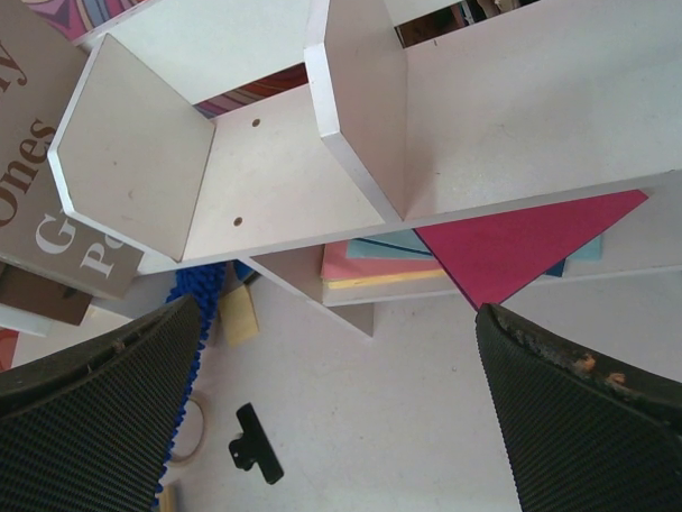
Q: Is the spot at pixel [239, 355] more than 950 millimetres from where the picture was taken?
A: No.
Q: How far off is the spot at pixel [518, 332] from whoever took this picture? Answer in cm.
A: 11.6 centimetres.
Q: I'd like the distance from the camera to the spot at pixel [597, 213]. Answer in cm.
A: 33.2 centimetres.
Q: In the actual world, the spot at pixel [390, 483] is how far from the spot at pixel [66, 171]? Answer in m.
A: 0.401 metres.
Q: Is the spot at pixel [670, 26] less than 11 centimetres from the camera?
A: No.
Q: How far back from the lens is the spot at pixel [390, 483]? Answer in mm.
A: 450 millimetres.
